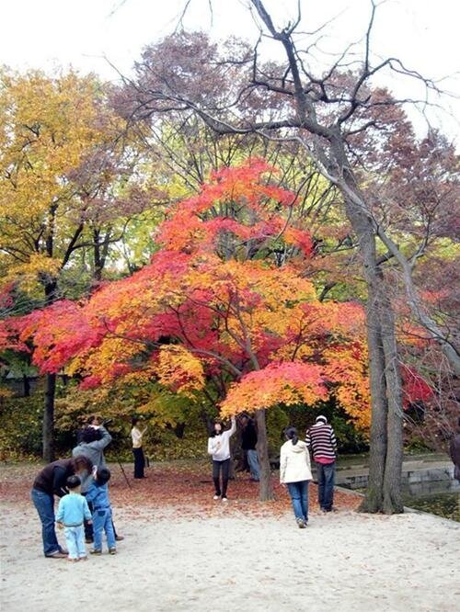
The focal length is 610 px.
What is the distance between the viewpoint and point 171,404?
15555 mm

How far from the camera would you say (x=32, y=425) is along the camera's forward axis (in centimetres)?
2106

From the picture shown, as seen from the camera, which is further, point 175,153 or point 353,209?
point 175,153

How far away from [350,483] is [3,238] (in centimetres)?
1154

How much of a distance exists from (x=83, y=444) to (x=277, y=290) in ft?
14.6

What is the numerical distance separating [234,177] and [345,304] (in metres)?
3.34

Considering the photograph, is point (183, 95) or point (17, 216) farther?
point (17, 216)

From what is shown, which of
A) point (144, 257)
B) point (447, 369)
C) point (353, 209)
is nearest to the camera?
point (447, 369)

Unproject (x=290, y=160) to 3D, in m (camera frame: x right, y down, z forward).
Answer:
(1.67, -4.04, 16.94)

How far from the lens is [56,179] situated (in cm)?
1664

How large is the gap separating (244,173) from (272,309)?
9.11 feet

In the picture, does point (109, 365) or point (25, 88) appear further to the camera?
point (25, 88)

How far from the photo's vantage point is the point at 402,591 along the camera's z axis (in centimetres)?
609

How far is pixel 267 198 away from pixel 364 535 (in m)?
8.33

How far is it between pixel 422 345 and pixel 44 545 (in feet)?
24.9

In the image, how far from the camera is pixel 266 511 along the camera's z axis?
10695 mm

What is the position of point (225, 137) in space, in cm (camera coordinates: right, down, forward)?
(-11, -460, 1669)

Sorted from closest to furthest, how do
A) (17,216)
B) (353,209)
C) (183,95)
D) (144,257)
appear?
(353,209) < (183,95) < (17,216) < (144,257)

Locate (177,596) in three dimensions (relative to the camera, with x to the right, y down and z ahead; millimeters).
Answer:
(-508, 2795, 5875)

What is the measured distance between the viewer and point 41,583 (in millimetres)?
6289

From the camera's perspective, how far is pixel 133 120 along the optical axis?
13594 millimetres

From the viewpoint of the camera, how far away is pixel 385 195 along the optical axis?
41.8ft

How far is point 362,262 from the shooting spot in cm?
1208
